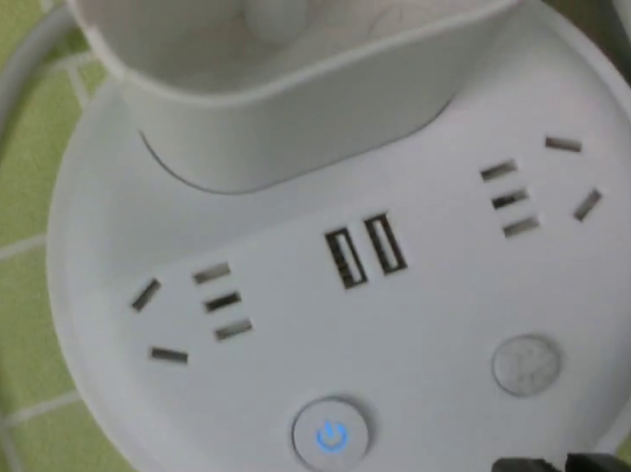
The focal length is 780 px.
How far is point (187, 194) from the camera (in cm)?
15.6
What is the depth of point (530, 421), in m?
0.156
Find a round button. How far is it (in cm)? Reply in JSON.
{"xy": [330, 425], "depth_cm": 15.4}
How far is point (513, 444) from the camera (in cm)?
15.6
